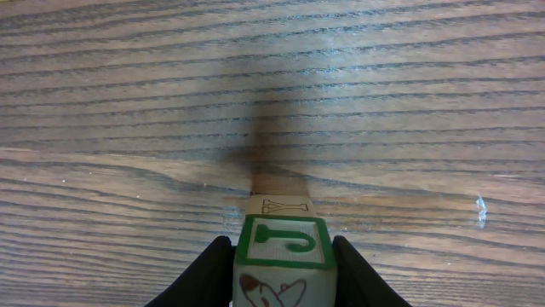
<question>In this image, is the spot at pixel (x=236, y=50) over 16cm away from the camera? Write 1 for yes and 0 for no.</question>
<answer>0</answer>
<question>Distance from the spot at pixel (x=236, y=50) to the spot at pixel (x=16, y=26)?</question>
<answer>It's about 10.1cm.</answer>
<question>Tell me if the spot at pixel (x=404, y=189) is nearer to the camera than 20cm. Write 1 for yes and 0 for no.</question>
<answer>1</answer>
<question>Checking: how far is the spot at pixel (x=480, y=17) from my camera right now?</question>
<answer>That's 12.3cm.</answer>
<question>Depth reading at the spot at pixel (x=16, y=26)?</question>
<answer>Depth: 12.6cm.</answer>
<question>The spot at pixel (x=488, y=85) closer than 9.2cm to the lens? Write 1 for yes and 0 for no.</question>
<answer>0</answer>
